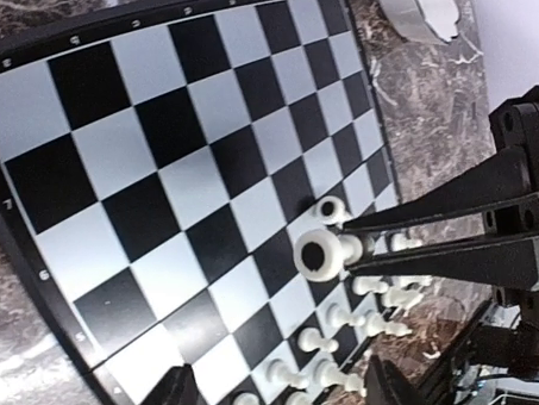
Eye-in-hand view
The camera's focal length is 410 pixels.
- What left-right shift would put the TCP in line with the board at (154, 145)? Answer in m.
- left by 0.057 m
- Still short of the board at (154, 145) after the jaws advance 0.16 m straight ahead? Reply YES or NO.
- NO
